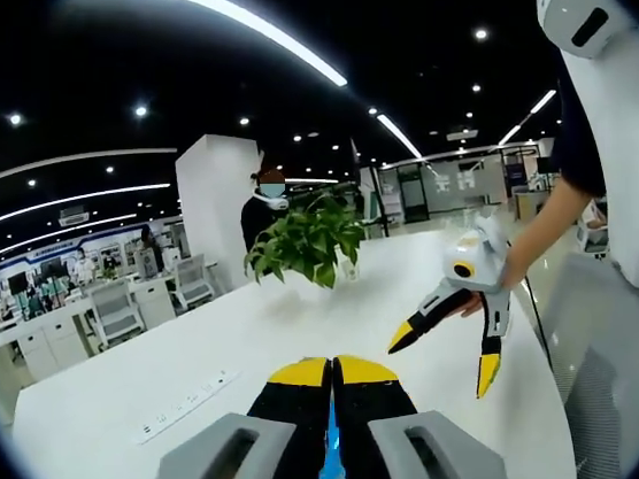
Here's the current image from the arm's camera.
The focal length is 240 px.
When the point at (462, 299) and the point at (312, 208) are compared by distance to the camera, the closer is the point at (462, 299).
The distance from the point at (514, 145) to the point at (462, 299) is 6.4 m.
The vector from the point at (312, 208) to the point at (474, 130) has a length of 5.8 m.
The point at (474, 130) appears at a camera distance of 4.5 m.
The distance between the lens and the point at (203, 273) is 2.8 m.
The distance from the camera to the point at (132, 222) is 4.8 m.
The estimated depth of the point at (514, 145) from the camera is 4.1 m.
